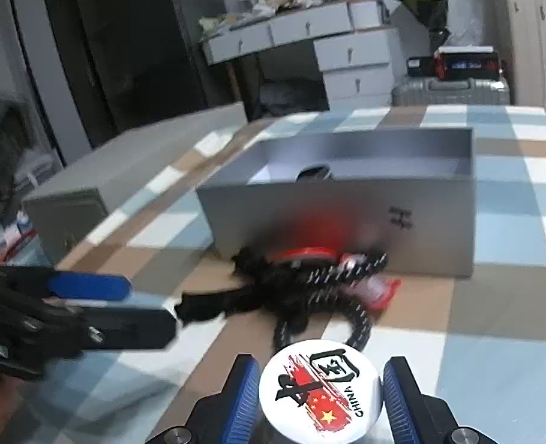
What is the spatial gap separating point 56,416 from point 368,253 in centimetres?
21.9

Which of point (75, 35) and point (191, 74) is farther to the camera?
point (75, 35)

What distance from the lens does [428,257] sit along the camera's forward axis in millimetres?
199

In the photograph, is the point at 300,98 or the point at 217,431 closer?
the point at 217,431

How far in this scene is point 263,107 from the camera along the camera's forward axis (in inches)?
79.07

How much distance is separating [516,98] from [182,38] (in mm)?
1670

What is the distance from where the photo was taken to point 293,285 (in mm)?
193

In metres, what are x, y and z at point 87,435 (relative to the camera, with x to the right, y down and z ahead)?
(-0.110, 0.114, 0.164)

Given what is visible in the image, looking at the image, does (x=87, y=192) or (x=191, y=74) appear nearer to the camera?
(x=87, y=192)

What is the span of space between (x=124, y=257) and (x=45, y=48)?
3044 mm

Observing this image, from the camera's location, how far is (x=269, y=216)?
23.6 cm

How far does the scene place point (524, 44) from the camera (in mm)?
1119

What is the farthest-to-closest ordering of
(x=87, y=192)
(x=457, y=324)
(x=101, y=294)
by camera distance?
(x=87, y=192) → (x=101, y=294) → (x=457, y=324)

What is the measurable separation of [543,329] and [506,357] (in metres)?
0.029

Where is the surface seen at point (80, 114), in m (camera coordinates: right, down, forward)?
(-1.533, -0.878, 2.571)

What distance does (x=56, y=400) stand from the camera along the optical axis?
19.5 cm

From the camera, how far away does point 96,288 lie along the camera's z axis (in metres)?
0.227

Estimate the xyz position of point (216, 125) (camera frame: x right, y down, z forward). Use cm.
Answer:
(-10.4, -17.6, 65.5)

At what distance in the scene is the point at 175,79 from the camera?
1987 mm

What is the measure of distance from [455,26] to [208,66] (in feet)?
4.481

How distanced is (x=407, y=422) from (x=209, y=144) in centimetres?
58.1

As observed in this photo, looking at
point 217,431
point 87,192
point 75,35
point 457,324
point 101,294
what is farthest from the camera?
point 75,35

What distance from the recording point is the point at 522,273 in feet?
0.589
